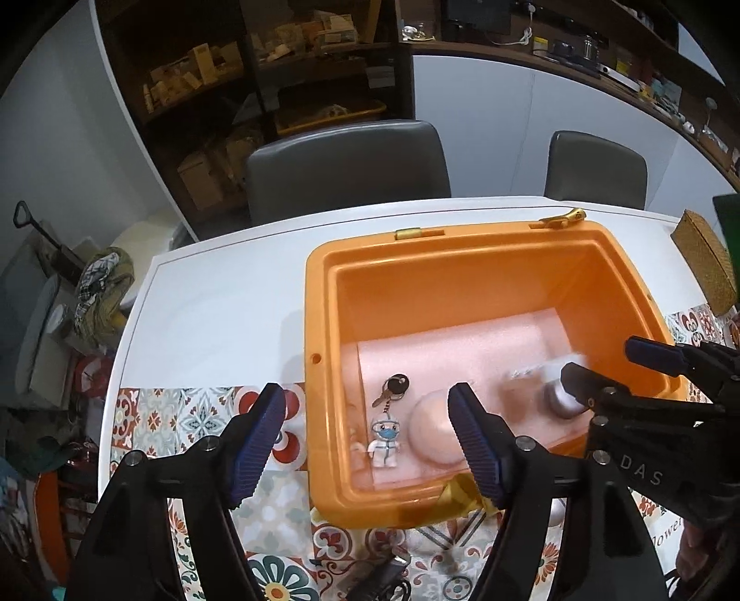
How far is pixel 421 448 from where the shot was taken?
227 mm

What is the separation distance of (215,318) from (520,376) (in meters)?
0.404

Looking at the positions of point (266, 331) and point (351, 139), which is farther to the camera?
point (351, 139)

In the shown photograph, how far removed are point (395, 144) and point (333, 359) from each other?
0.437 meters

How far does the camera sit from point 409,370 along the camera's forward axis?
0.965 ft

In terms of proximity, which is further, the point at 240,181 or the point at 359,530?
the point at 240,181

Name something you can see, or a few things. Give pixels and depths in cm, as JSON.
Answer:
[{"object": "white table", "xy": [222, 305], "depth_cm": 38.5}]

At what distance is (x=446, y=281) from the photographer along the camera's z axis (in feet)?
0.796

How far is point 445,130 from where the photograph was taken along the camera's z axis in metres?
0.685

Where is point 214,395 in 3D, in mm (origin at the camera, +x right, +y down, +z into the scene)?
(-190, 101, 309)

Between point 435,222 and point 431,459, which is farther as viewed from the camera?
point 435,222

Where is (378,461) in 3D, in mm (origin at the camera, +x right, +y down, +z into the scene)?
(10, 132, 232)

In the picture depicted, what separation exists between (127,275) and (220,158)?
22.72 inches

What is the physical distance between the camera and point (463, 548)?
0.195 m

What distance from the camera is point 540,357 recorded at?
0.281 meters

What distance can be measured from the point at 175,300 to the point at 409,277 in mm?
398

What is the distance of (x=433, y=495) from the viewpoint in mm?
115

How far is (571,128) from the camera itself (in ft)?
2.114
